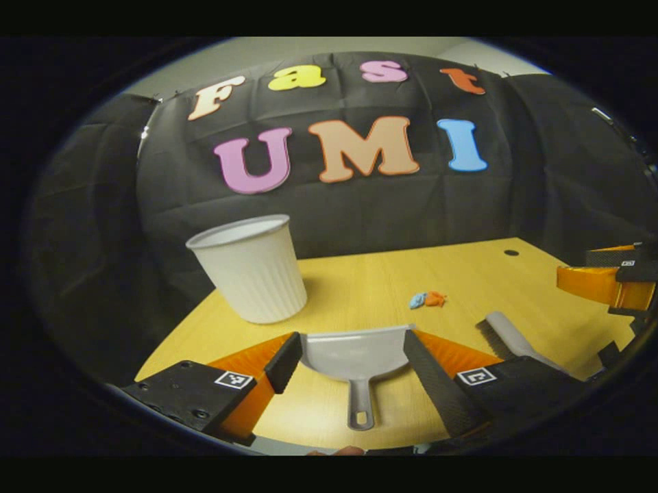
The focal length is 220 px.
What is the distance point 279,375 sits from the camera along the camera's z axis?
0.315ft

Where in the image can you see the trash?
(430,299)

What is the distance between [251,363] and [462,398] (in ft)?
0.315

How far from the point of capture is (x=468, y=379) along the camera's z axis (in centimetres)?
5.6

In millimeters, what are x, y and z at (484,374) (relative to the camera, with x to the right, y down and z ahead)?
(61, 59, 56)

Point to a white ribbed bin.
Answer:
(250,268)

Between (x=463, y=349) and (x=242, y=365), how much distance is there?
0.117m

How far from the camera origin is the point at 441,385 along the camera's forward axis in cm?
6.6

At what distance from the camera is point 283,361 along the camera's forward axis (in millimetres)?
107

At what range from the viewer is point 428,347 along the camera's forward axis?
0.334 feet

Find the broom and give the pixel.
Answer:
(510, 335)

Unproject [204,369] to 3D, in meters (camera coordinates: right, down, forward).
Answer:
(-0.057, 0.061, 0.070)

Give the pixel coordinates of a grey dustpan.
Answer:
(354, 355)

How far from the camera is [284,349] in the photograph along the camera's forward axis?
0.113m

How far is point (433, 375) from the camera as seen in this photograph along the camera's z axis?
7.7 cm

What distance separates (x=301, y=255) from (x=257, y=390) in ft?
2.198

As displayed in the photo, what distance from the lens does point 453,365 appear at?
0.076 meters
